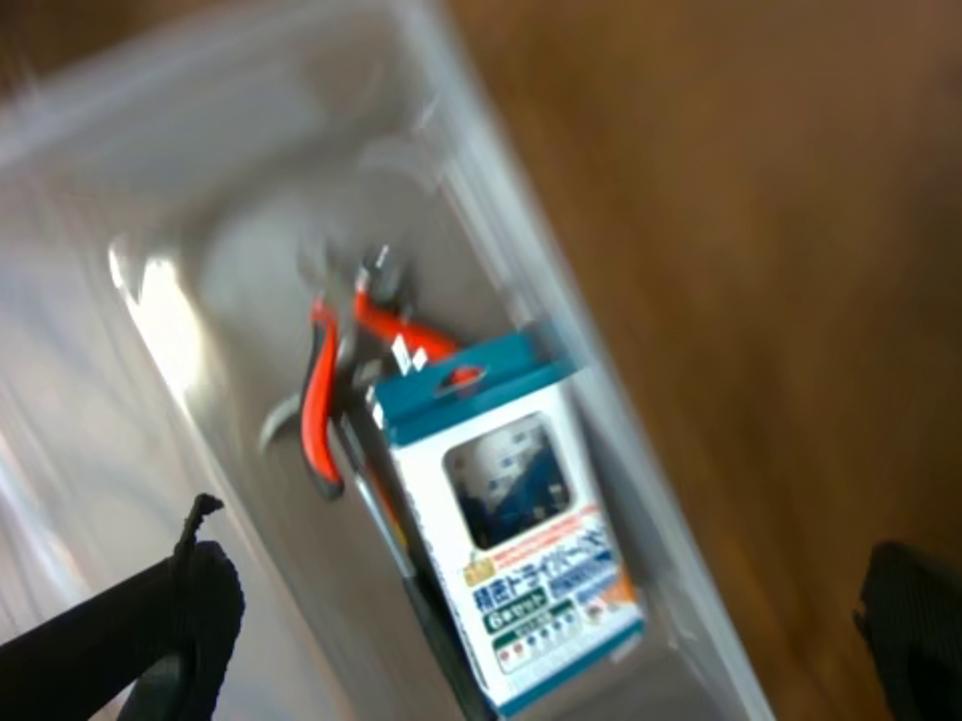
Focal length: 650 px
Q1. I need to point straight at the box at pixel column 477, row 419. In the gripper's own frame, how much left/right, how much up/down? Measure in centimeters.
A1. It's 2.9 centimetres to the left and 6.3 centimetres down in the gripper's frame.

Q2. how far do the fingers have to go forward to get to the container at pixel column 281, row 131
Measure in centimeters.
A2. About 23.6 centimetres.

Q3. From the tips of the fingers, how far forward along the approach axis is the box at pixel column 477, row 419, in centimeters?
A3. Looks like 16.2 centimetres.

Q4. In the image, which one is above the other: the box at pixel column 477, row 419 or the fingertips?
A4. The box at pixel column 477, row 419 appears above the fingertips in the image.

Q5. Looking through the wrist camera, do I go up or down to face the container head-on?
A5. Up in the wrist-cam view.

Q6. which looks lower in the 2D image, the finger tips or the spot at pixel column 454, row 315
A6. The finger tips are lower in the 2D image.

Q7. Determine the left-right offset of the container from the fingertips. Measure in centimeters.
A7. About 12.1 centimetres to the left.

